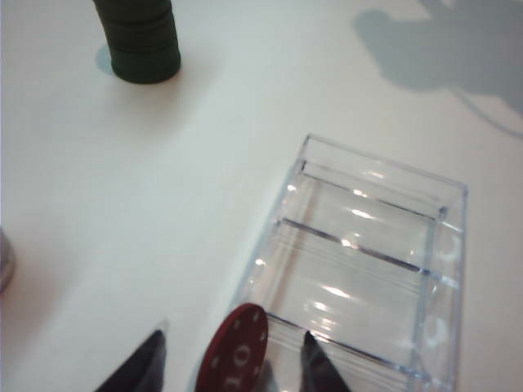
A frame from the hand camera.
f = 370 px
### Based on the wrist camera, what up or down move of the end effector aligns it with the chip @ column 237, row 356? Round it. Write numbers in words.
Down two centimetres.

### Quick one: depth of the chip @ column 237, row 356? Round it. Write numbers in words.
Twelve centimetres.

